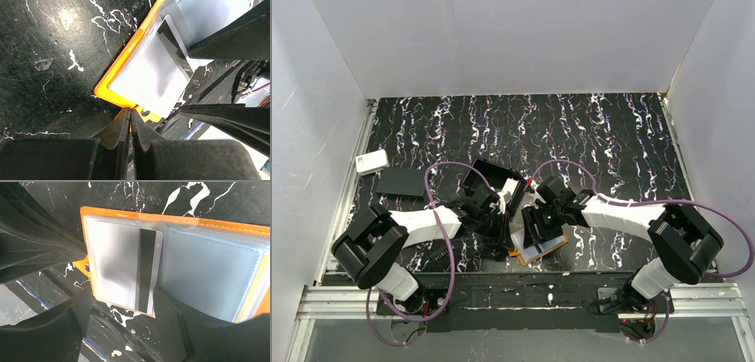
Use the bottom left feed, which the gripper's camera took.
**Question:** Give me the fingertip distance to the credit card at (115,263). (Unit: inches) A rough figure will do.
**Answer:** Roughly 1 in.

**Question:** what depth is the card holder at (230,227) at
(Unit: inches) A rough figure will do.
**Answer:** Roughly 4 in.

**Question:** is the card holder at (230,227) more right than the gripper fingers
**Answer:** Yep.

